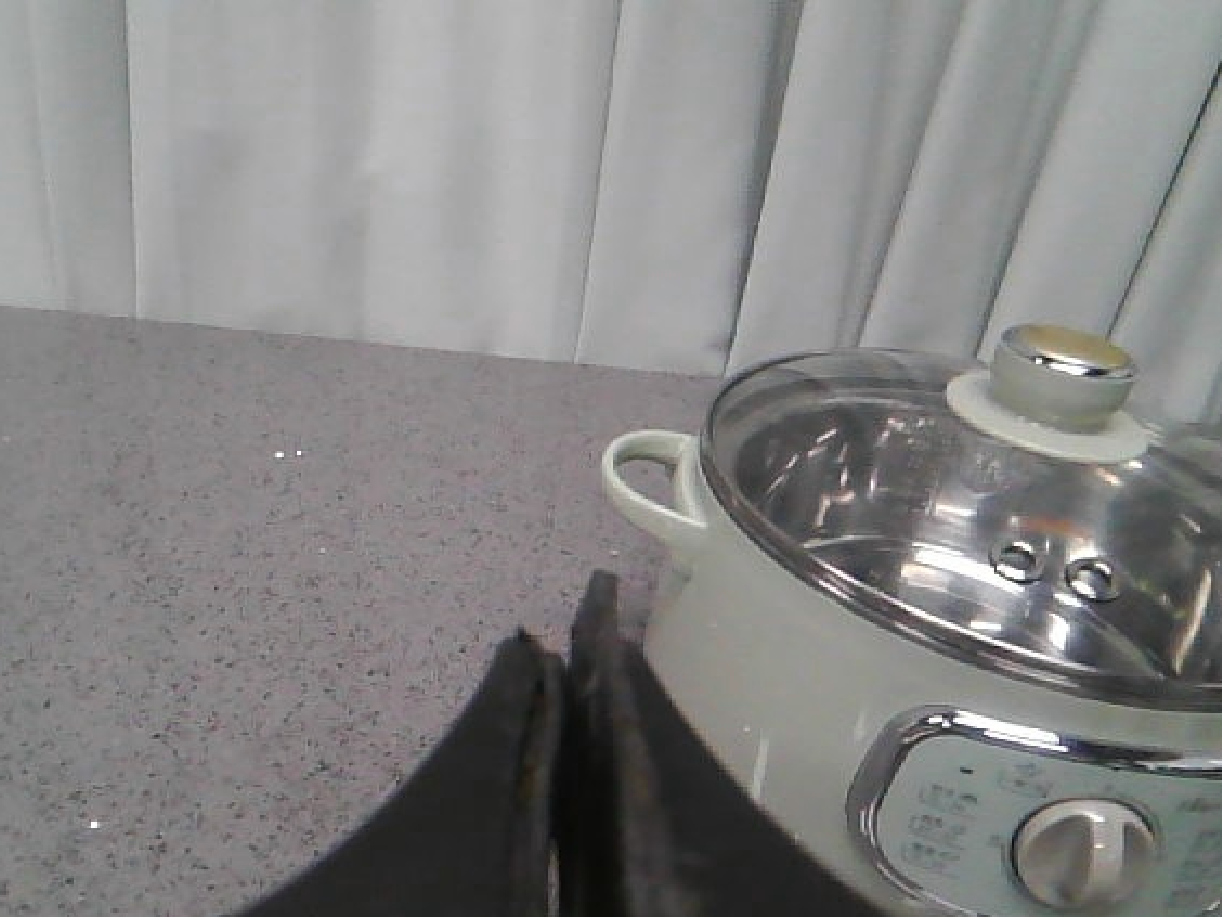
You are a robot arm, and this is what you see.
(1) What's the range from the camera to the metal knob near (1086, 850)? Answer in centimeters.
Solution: 30.6 centimeters
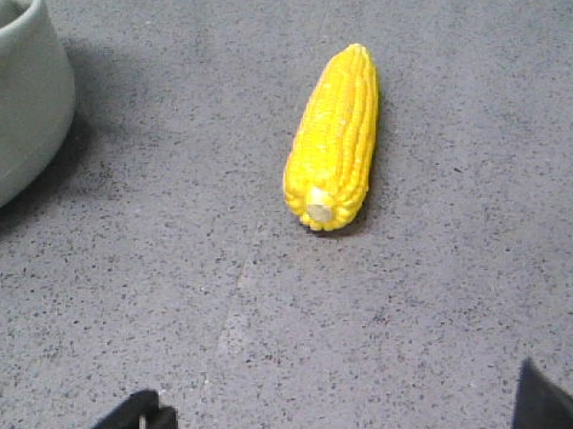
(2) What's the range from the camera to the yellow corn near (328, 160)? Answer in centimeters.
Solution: 34.4 centimeters
